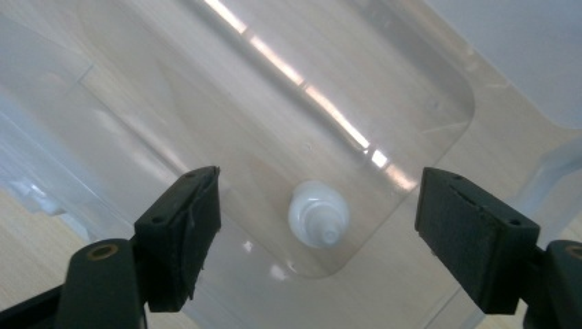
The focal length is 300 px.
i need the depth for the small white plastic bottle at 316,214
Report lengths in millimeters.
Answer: 202 millimeters.
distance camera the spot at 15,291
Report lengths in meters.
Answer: 0.199 meters.
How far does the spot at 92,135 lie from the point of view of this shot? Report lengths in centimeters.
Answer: 19.8 centimeters.
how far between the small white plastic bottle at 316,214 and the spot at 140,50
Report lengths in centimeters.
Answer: 16.1 centimeters.
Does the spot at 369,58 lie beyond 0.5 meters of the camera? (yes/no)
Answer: No.
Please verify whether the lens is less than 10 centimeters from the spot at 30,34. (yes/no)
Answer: No.
